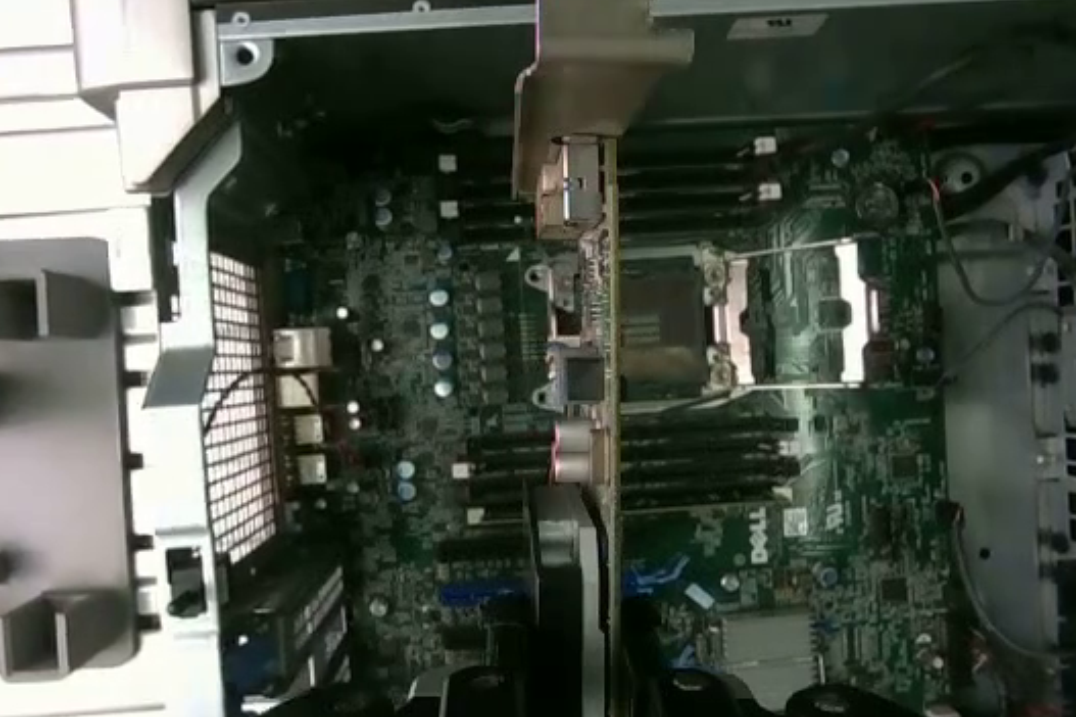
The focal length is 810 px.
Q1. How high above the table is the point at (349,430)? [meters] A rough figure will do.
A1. Approximately 0.02m.

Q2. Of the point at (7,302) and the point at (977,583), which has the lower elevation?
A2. The point at (977,583).

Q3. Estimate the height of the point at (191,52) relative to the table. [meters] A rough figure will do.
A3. Approximately 0.17m.

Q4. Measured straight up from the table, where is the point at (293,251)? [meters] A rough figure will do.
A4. Approximately 0.02m.

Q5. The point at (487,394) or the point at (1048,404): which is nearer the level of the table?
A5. The point at (1048,404).

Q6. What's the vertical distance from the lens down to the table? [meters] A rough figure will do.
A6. Approximately 0.39m.

